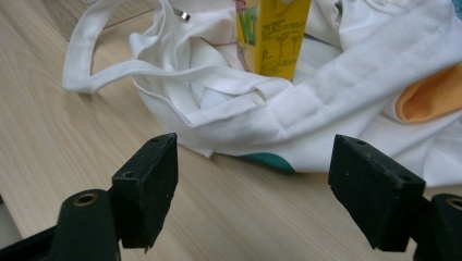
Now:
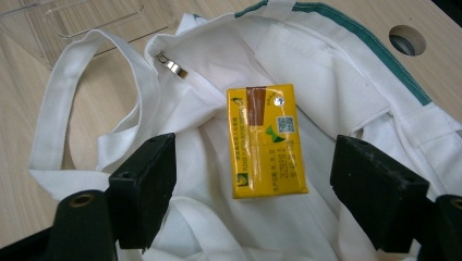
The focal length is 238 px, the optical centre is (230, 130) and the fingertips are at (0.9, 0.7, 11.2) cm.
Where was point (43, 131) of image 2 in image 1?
[70, 73]
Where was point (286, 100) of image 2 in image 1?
out of view
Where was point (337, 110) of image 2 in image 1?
[325, 20]
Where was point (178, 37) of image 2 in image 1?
out of view
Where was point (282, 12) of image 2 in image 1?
out of view
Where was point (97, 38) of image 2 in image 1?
[110, 3]
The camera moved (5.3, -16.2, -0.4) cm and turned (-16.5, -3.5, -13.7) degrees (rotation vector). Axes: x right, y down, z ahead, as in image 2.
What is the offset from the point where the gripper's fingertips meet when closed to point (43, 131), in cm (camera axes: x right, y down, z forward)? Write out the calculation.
Same point in image 1: (70, 73)
Lens distortion: small
With the camera's turn undone = (70, 73) rotated by (16.5, 3.5, 13.7) degrees = (97, -43)
Shift in y = -43 - 131 = -174 px
Pixels from centre = -43 - 130 = -173 px
Depth = (focal length * move down - pixels from centre * move ahead) / shift = (238 * (-16.2) - (-173) * (-0.4)) / (-174) = (-3855.6 - 69.2) / (-174) = -3924.8 / (-174) = 22.6 cm
Right of the camera ~ -18.0 cm
Down from the camera ~ 0.1 cm
Offset = (right, down, depth) - fingertips = (-18.0, 0.1, 22.6) - (0.9, 0.7, 11.2) = (-18.9, -0.6, 11.4) cm
If I closed now, would that point be between the fingertips? no
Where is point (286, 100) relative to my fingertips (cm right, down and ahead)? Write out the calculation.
Same point in image 1: out of view, so can't triangulate
Depth ~ 13.7 cm
Right of the camera = (x - centre x) * depth / focal length = (286 - 230) * 13.7 / 238 = 3.2 cm
Down from the camera = (y - centre y) * depth / focal length = (100 - 130) * 13.7 / 238 = -1.7 cm
Offset = (right, down, depth) - fingertips = (3.2, -1.7, 13.7) - (0.9, 0.7, 11.2) = (2.3, -2.4, 2.5) cm
If I closed now, would that point be between the fingertips? no
